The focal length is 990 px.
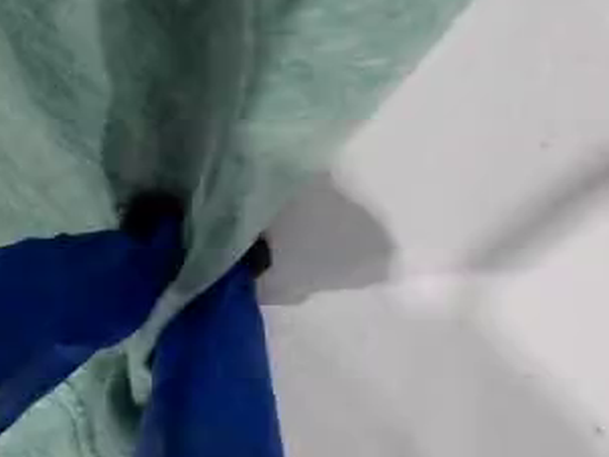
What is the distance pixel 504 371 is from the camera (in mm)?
136

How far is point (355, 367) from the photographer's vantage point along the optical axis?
0.462ft

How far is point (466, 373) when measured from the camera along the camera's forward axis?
137 mm

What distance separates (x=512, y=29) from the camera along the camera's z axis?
0.365ft

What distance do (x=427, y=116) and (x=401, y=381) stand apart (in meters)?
0.041

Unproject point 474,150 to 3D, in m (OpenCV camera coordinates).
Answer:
(0.019, -0.009, 0.119)

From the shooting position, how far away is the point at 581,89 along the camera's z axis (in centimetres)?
11.3

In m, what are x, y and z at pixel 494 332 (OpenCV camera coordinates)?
(0.024, 0.014, 0.132)

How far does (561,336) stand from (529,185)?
0.022 metres

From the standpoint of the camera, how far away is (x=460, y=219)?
0.408 ft

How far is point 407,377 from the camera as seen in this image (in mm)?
140

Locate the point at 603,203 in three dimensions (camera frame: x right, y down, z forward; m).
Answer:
(0.034, -0.003, 0.119)

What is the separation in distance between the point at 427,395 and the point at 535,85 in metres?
0.048

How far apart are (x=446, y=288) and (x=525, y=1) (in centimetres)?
3.8

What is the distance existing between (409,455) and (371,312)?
0.088ft

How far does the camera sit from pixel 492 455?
145mm

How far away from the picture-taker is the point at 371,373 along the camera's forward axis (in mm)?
141
